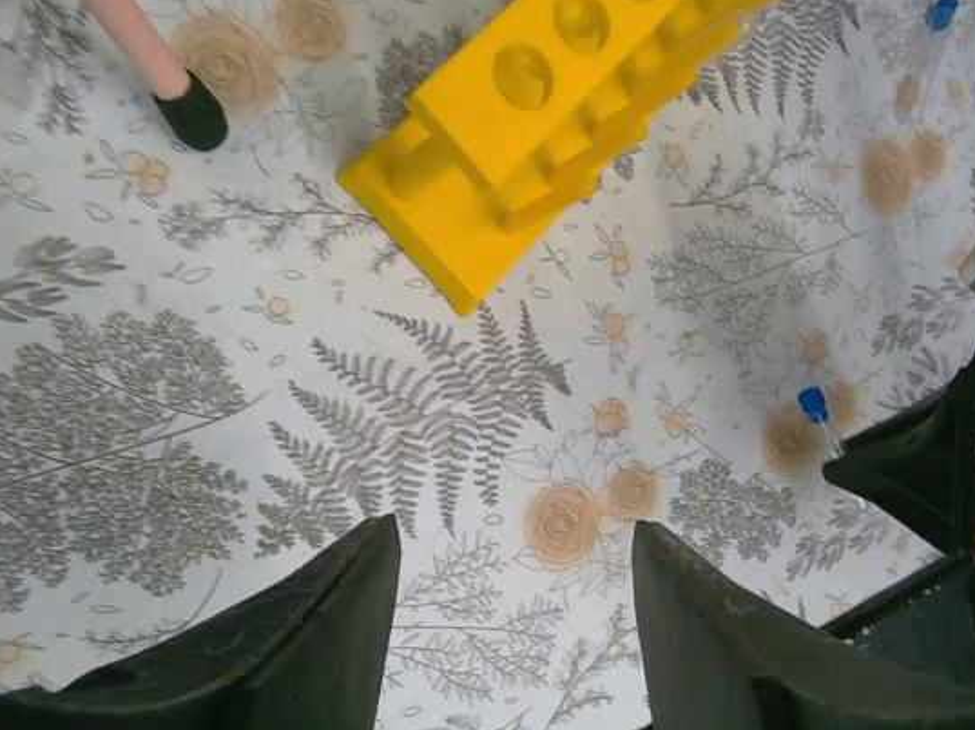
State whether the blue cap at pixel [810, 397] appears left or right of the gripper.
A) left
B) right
B
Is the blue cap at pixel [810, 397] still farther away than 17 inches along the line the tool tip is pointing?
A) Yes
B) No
B
